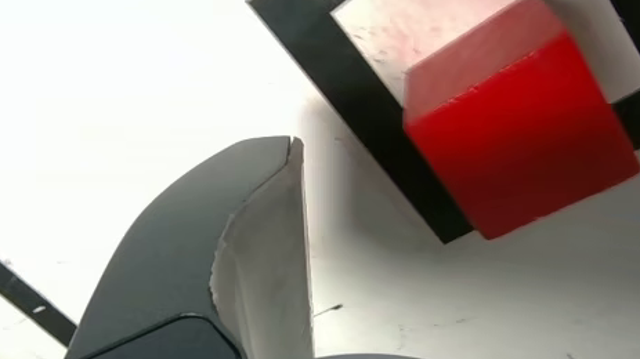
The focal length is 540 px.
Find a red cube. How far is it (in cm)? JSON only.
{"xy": [509, 115], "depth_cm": 12.1}
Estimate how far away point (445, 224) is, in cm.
18.9
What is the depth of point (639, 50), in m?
0.15
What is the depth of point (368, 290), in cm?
21.1
